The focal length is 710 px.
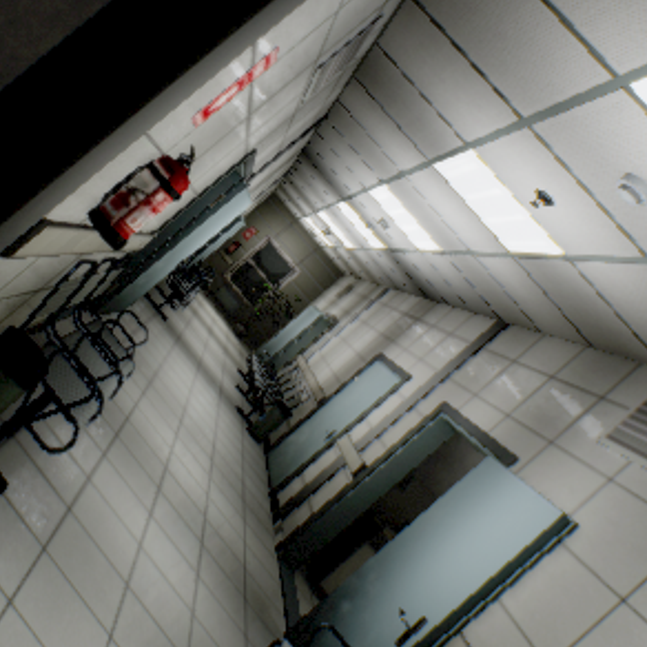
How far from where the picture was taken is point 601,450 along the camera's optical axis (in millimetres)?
5180

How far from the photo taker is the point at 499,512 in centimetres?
502

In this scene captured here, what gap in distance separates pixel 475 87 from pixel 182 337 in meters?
7.86

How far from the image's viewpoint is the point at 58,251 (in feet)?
9.00

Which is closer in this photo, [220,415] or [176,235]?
[176,235]

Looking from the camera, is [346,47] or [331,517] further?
[331,517]

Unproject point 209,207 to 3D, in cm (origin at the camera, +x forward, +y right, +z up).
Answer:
(695, -116, 119)

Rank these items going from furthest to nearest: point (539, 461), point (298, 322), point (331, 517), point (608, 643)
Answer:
point (298, 322)
point (331, 517)
point (539, 461)
point (608, 643)

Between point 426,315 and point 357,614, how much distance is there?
5990mm

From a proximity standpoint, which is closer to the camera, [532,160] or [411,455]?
[532,160]

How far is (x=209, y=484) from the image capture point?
22.7ft

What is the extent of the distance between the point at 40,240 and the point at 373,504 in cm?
645

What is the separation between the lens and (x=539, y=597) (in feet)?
14.7

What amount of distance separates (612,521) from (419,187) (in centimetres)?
335

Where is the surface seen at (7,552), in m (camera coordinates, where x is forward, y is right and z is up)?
(3.18, -1.38, -0.97)

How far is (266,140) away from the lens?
5.56 m

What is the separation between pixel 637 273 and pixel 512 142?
40.1 inches

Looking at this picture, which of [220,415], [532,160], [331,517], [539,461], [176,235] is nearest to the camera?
[532,160]

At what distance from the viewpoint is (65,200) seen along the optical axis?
229cm

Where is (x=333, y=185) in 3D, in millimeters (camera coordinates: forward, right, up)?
(10695, 123, 2147)

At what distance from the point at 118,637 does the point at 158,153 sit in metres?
2.32

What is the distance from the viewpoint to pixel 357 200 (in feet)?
32.8

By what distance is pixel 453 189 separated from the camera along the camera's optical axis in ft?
20.0
